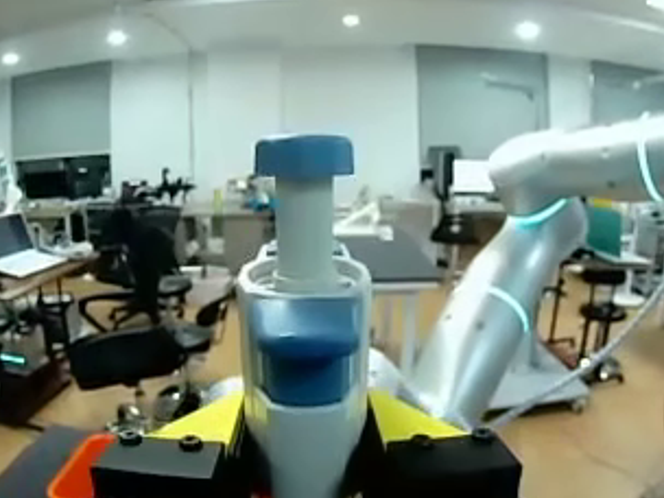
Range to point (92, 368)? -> approx. 59.0 inches
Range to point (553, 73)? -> approx. 196.9 inches
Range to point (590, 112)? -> approx. 200.2 inches
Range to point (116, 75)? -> approx. 191.7 inches
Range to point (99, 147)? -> approx. 198.5 inches
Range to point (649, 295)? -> approx. 142.6 inches
